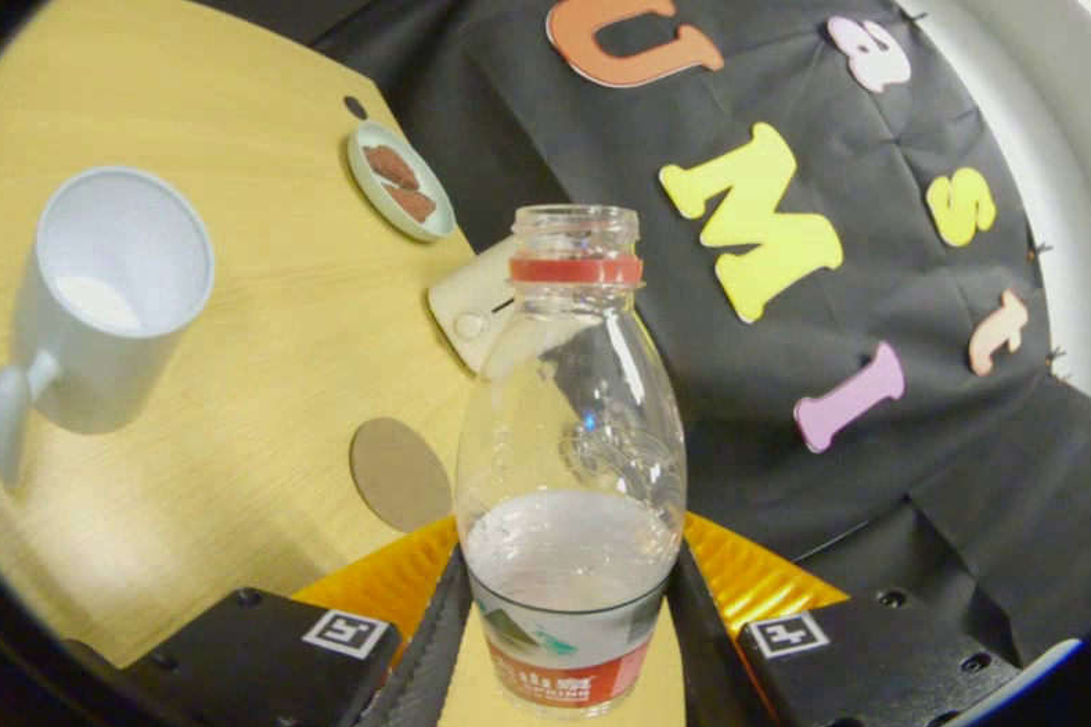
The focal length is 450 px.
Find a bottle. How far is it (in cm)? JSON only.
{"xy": [573, 457], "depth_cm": 9.5}
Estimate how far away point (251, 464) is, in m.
0.181
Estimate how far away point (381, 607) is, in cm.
7.9
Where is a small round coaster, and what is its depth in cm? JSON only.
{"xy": [395, 464], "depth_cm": 27.5}
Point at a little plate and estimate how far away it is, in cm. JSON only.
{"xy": [407, 222], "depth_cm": 48.1}
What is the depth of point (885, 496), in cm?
91.5
